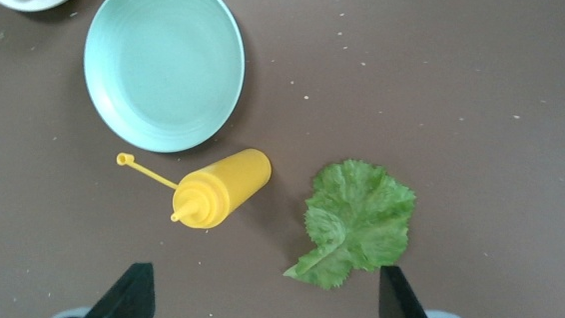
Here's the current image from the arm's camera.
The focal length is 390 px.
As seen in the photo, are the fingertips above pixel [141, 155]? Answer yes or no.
No
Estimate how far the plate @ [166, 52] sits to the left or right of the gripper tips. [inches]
5.4 to the left
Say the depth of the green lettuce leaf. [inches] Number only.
16.3
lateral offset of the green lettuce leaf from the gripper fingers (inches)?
3.2 to the right
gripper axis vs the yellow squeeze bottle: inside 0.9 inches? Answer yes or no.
No
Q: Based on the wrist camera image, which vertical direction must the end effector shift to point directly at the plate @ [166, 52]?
up
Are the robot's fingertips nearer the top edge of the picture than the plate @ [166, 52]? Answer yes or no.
No
